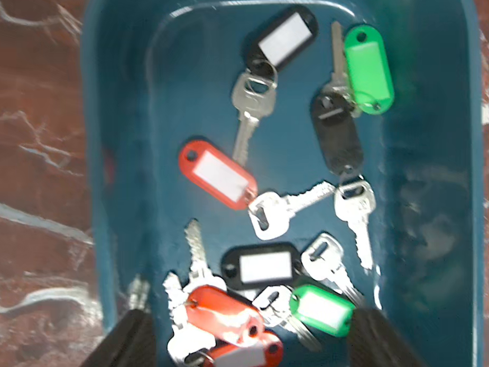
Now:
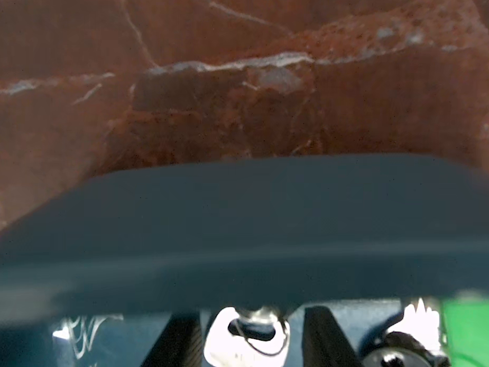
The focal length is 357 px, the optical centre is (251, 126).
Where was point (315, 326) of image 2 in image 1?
on the gripper
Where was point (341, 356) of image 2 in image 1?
on the gripper
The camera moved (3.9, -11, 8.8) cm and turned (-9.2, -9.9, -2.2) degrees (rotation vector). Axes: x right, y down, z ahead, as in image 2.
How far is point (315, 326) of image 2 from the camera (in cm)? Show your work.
Match in image 1: it moves with the camera, so can't triangulate
Depth ~ 8.6 cm
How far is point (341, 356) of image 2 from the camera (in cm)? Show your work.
Match in image 1: it moves with the camera, so can't triangulate
Depth ~ 7.4 cm
